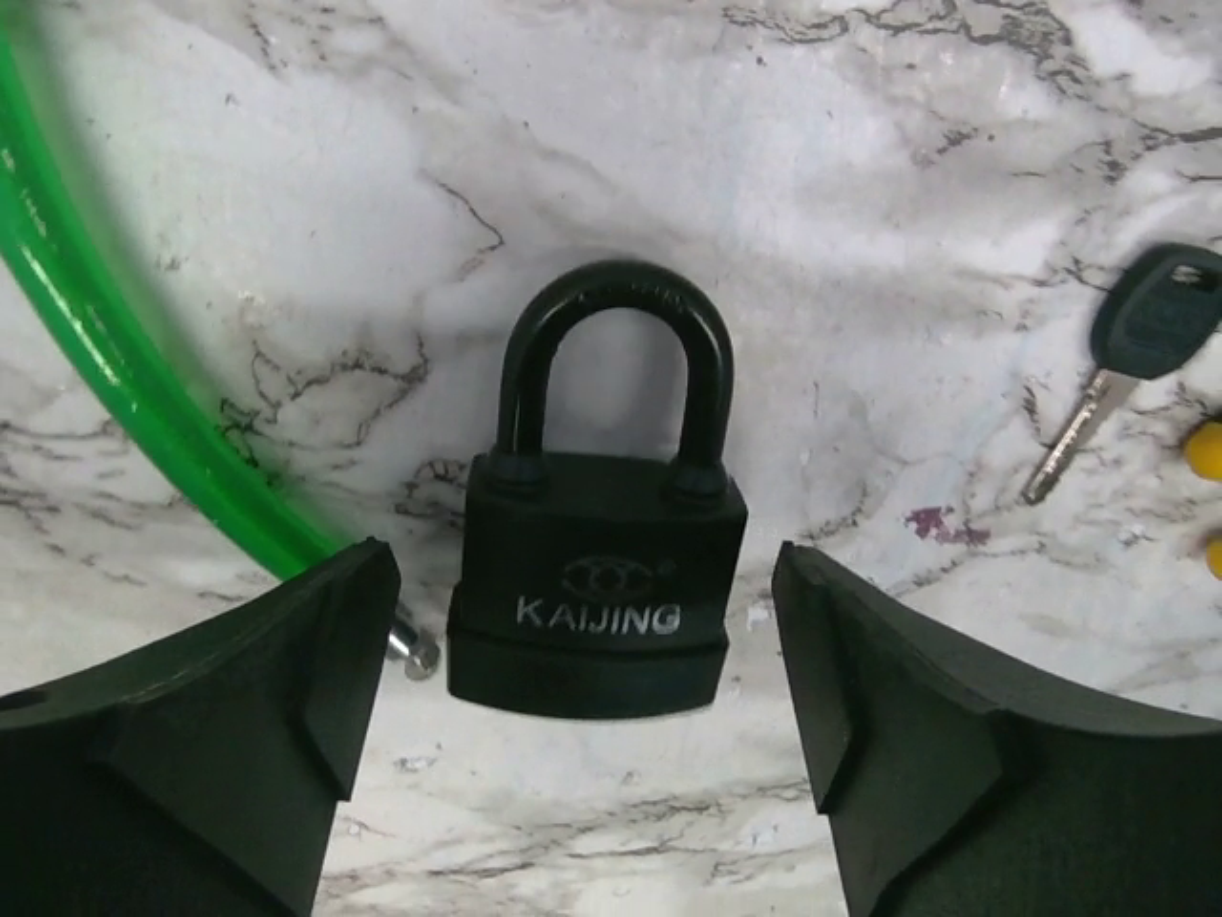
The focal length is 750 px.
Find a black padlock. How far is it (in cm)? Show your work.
Location: (600, 558)
Edge pixels: (576, 716), (641, 264)
Span in pixels = √((641 - 576)² + (716 - 264)²) = 457 px
True span ≈ 8.9 cm
Depth = focal length × true span / span in pixels = 750 × 8.9 / 457 = 14.6 cm
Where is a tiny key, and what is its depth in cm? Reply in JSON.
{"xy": [1159, 314], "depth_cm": 15.4}
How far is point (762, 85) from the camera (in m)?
0.124
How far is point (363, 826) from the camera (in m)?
0.202
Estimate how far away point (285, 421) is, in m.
0.140
